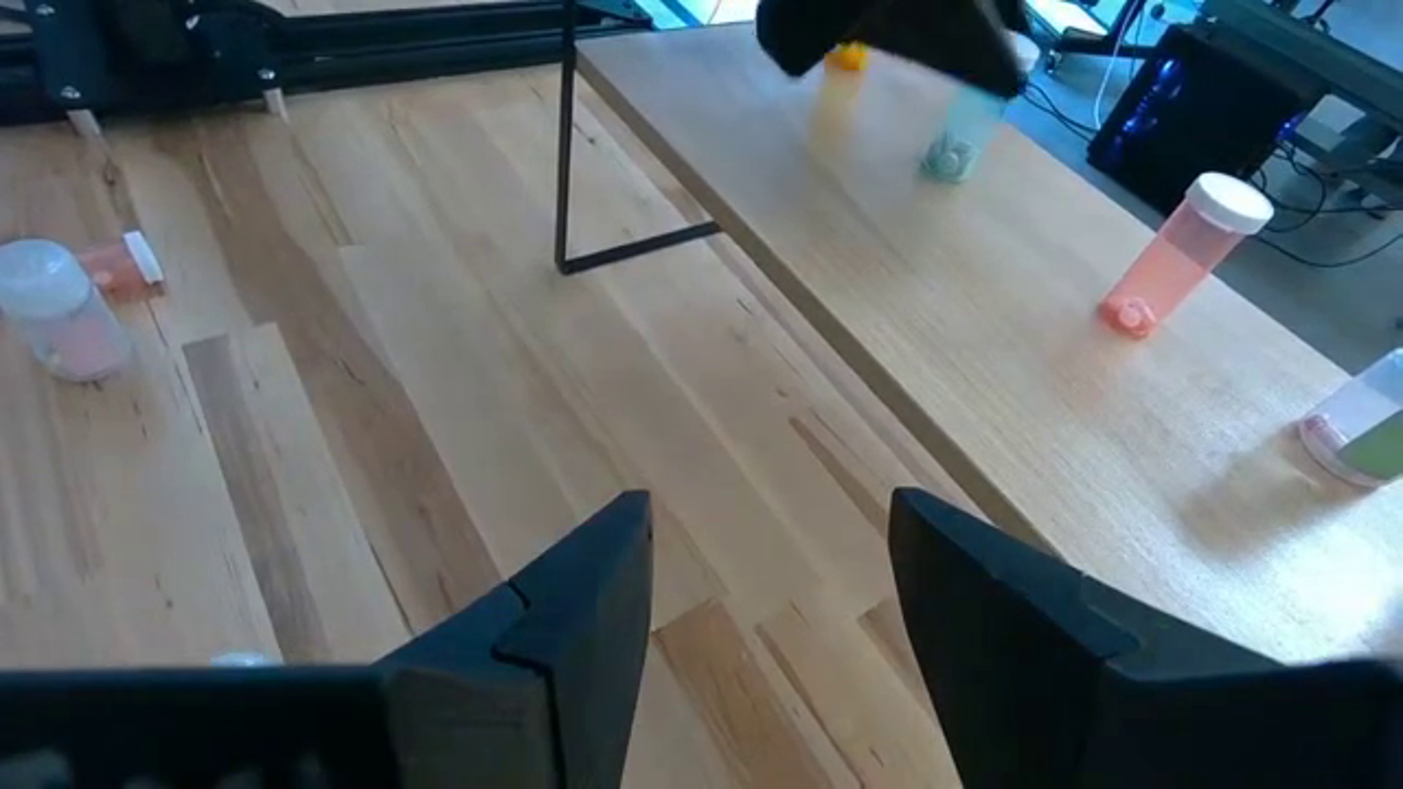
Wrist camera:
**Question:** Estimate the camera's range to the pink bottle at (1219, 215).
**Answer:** It's roughly 9.4 in from the lens.

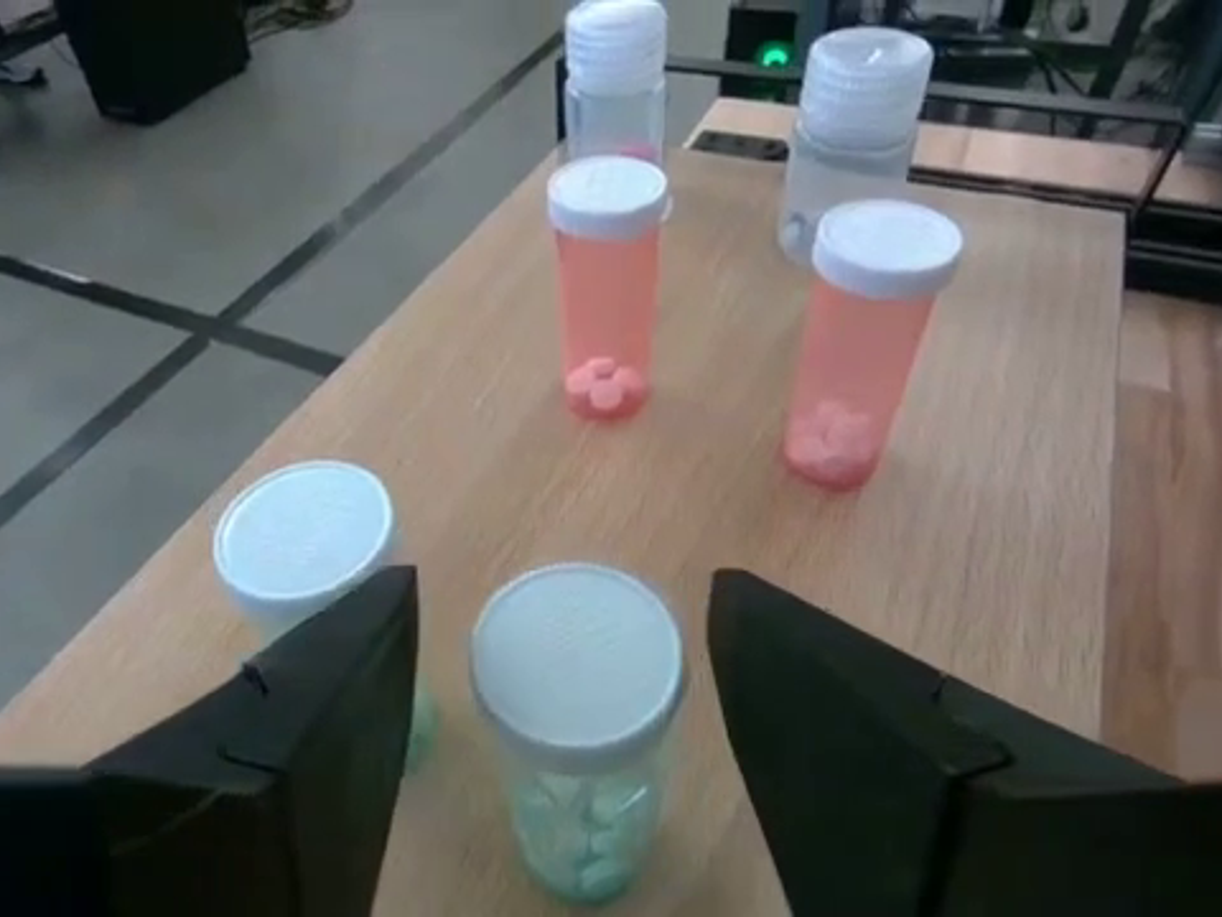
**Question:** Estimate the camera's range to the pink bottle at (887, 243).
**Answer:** It's roughly 6.2 in from the lens.

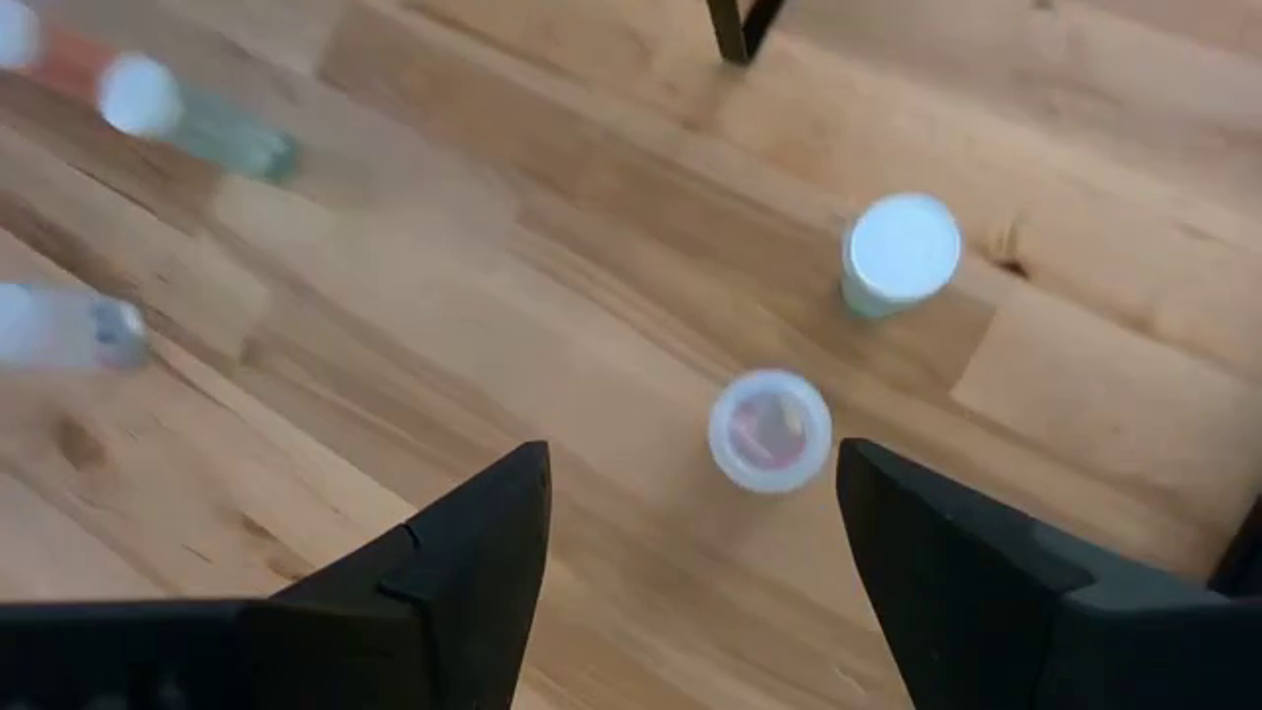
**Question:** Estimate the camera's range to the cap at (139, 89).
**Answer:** It's roughly 8.5 in from the lens.

